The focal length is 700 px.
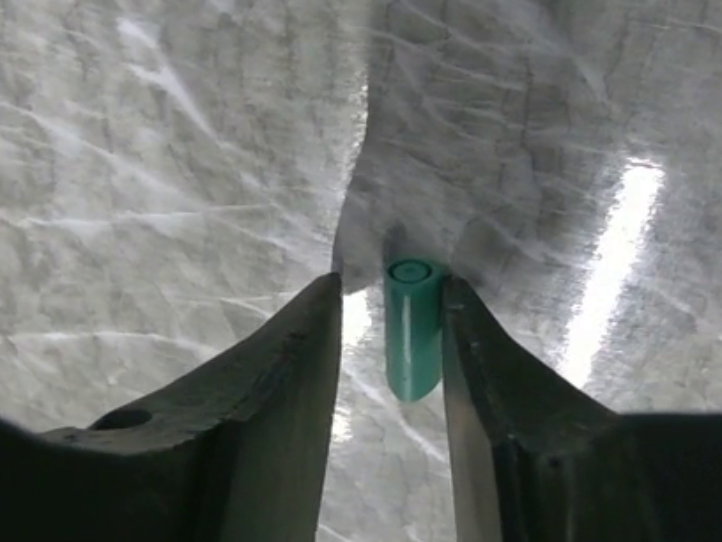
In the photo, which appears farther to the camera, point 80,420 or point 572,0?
point 80,420

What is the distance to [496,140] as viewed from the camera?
0.422 ft

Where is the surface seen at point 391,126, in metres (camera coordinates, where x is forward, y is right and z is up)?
(0.132, 0.006, 0.028)

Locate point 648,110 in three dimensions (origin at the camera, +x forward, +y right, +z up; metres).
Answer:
(0.119, 0.051, 0.029)

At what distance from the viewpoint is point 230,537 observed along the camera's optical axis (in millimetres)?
69

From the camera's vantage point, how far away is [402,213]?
142mm

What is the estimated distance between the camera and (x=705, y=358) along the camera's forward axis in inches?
5.71

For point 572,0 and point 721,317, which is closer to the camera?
point 572,0

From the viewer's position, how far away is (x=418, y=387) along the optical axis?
155 millimetres

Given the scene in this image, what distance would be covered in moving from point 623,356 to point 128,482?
124 mm

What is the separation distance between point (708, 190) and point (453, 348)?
2.37 inches

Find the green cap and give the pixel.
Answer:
(413,328)

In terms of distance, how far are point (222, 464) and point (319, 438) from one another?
0.196ft

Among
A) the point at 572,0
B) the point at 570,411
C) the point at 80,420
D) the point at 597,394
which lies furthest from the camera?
the point at 80,420

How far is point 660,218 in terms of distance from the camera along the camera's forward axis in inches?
5.11

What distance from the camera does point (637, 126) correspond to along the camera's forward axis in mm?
121

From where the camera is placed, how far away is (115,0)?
0.131 meters

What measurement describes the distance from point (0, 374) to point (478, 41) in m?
0.157
